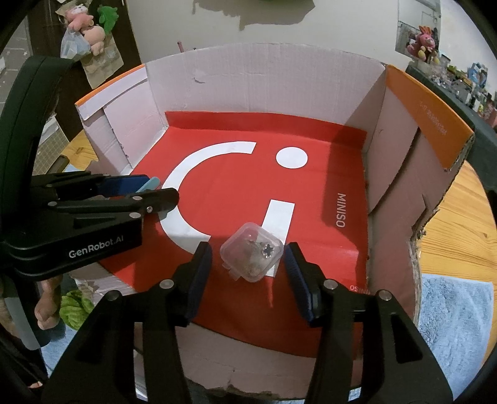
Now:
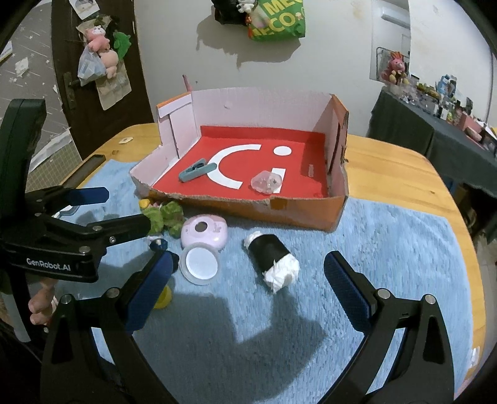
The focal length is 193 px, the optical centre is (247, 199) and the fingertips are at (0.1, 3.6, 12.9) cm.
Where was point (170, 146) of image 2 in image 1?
[113, 156]
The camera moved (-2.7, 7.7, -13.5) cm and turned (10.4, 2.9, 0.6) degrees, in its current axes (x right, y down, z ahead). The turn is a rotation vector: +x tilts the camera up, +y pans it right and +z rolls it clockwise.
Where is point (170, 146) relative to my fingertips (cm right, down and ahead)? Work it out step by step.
Match in image 1: (113, 156)
Lens distortion: too large to triangulate
Estimated depth ≈ 31.0 cm
Right of the camera ≈ -13.5 cm
Down from the camera ≈ -9.3 cm
From the fingertips = (right, down, depth) − fingertips = (-13.5, -9.3, 31.0) − (0.1, 3.6, 12.9) = (-13.6, -12.9, 18.1) cm
Is that point where the fingertips would close? no
